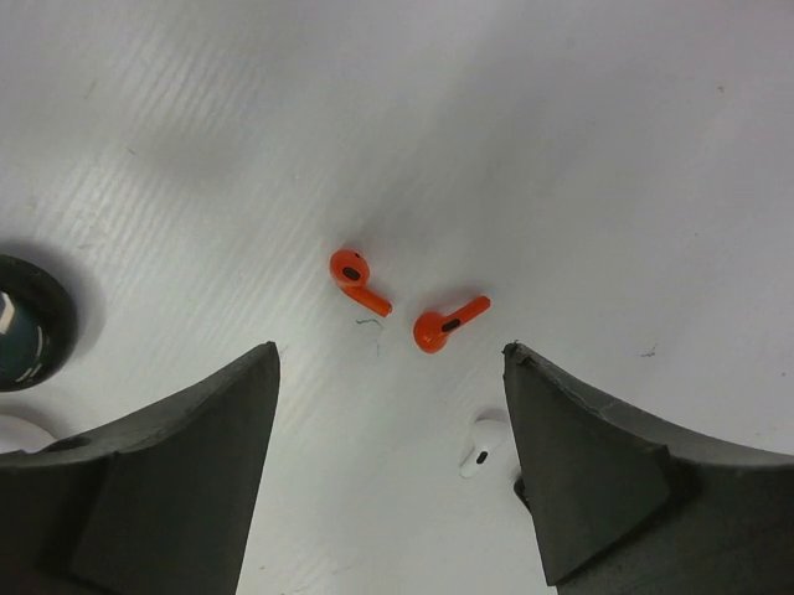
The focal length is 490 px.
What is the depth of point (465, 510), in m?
0.232
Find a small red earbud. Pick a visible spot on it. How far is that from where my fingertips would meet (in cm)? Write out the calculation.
Where the fingertips would meet: at (391, 353), depth: about 14.9 cm
Small red earbud: at (349, 267), depth: about 17.5 cm
Forward = object depth - fingertip depth = 17.5 - 14.9 = 2.6 cm
Right of the fingertips: about -1.5 cm
Down from the fingertips: about -2.8 cm
Total distance = sqrt(forward^2 + right^2 + down^2) = sqrt(2.6^2 + (-1.5)^2 + (-2.8)^2) = 4.1 cm
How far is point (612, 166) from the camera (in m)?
0.182
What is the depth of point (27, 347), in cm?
16.2
